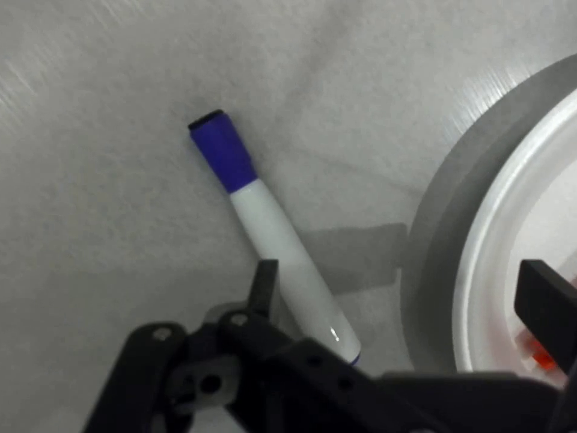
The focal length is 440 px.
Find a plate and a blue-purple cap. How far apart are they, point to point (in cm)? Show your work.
Plate: at (486, 252), depth ≈ 18.9 cm
Blue-purple cap: at (224, 153), depth ≈ 17.7 cm
Offset across the image ≈ 11.7 cm
Depth offset = 18.9 - 17.7 = 1.2 cm
Distance = √(offset across the image² + depth offset²) = √(11.7² + 1.2²) = 11.8 cm
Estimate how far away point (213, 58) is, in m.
0.186
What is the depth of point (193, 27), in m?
0.183
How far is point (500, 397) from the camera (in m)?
0.090
